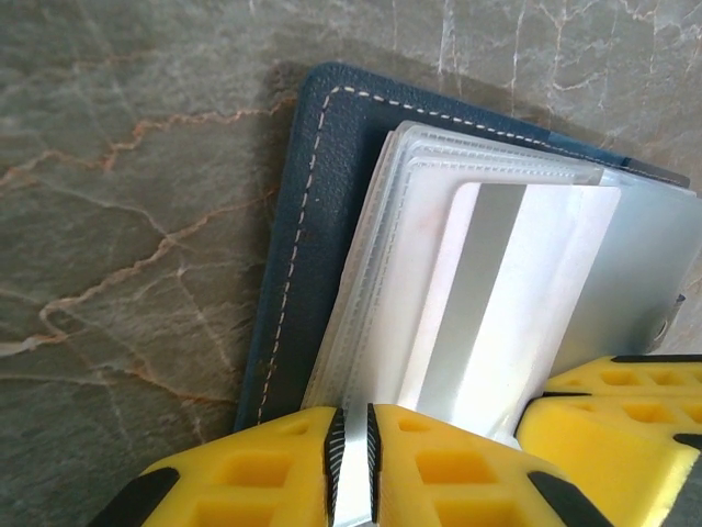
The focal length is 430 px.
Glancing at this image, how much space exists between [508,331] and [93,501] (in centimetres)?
9.6

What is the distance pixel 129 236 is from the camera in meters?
0.06

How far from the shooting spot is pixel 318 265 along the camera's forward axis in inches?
3.01

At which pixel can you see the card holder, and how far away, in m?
(294, 219), 0.071 m

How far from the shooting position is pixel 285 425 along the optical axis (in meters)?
0.08

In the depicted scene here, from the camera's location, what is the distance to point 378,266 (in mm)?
80

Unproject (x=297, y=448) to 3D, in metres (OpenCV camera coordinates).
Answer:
(-0.008, 0.030, 0.070)

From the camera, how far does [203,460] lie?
6.6cm

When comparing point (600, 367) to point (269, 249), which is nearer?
point (269, 249)

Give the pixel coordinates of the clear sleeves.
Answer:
(368, 264)

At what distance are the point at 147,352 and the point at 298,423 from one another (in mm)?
30

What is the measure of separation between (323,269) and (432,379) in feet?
0.14

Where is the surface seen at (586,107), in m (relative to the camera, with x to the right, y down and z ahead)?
(0.063, -0.041, 0.111)

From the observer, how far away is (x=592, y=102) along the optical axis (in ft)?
0.37

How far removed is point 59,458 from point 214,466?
0.081ft

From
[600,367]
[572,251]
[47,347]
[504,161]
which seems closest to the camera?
[47,347]

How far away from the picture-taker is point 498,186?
0.286ft

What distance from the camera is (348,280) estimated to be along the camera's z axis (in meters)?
0.08

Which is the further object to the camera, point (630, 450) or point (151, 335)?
point (630, 450)
